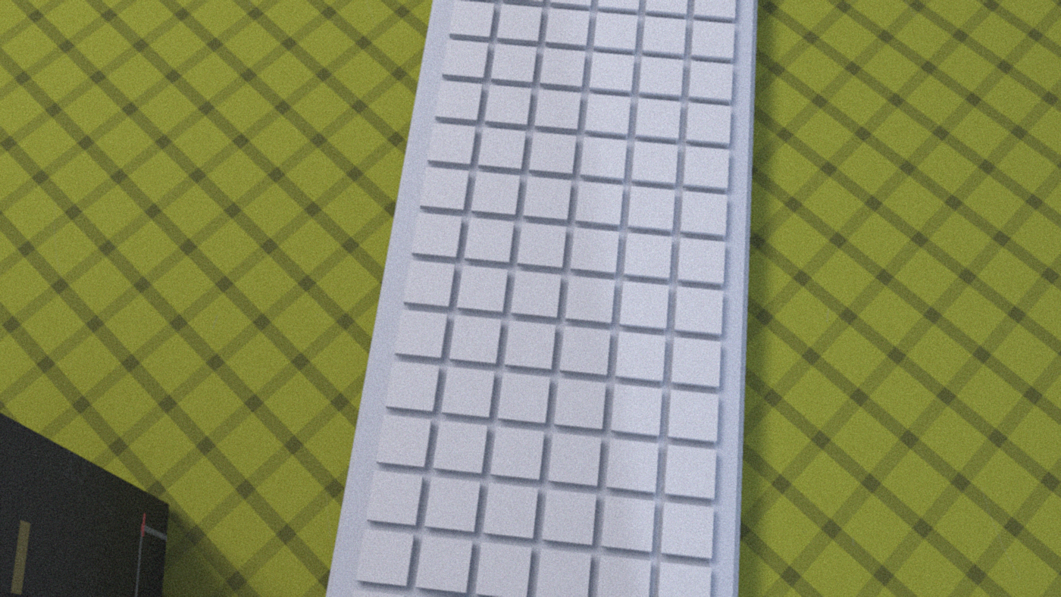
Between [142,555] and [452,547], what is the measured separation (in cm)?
9.7

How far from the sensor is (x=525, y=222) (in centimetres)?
36.7

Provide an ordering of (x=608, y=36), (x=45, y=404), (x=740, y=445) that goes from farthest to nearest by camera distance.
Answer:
1. (x=608, y=36)
2. (x=45, y=404)
3. (x=740, y=445)

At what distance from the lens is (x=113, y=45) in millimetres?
417

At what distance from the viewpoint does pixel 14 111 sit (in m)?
0.405

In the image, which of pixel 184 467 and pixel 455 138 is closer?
pixel 184 467

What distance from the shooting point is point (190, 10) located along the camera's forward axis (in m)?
0.423

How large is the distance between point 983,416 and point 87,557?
0.962ft

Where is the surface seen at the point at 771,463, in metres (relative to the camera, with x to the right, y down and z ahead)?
(0.083, 0.057, 0.349)

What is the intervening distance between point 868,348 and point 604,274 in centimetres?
10.0

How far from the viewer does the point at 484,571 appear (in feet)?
1.044

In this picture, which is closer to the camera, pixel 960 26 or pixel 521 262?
pixel 521 262

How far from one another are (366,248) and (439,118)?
2.22 inches

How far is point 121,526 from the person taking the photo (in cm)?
30.2

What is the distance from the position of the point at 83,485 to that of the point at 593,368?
161mm

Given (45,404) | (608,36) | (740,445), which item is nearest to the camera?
(740,445)

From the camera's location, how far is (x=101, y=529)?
287mm

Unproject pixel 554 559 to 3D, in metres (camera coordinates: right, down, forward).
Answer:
(0.008, 0.083, 0.319)

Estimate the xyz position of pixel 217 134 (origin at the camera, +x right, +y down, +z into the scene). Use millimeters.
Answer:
(-124, -65, 400)

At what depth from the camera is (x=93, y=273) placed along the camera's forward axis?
0.378m

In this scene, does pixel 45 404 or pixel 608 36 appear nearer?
pixel 45 404

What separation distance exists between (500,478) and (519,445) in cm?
1.2

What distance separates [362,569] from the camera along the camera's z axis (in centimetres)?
31.9
